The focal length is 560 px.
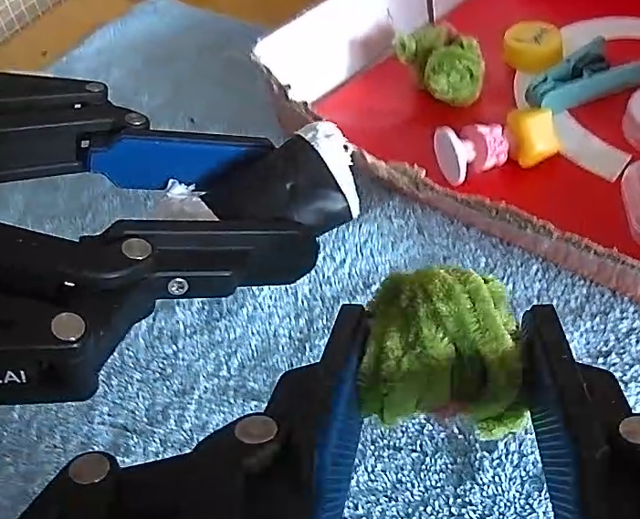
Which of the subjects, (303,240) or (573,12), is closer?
(303,240)

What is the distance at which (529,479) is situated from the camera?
143mm

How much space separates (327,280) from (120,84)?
0.22m

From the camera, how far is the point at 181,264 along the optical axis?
12.6 cm

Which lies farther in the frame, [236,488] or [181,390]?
[181,390]

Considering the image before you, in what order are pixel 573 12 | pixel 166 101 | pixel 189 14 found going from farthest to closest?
pixel 189 14 → pixel 166 101 → pixel 573 12

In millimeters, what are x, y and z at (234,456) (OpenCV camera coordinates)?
(-13, 28, 76)

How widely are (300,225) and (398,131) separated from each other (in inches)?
4.24

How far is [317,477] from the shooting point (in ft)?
0.25

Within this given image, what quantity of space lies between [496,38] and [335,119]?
0.10m

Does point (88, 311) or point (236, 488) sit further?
point (88, 311)

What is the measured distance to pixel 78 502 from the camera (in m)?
0.07

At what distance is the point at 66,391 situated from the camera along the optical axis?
10.0 cm

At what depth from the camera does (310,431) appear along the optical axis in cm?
8.1

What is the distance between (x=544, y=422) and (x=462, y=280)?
3.1 centimetres

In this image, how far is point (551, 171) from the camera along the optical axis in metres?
0.20

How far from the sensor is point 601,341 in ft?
0.52

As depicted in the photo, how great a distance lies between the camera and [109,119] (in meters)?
0.16

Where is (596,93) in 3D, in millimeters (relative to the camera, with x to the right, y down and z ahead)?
(119, -71, 216)

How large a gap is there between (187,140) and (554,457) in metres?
0.13

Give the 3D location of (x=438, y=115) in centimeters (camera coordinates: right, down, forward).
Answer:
(5.1, -6.3, 23.5)

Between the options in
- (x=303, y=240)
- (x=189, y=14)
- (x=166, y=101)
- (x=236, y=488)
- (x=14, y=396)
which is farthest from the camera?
(x=189, y=14)

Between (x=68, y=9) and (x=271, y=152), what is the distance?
469 mm
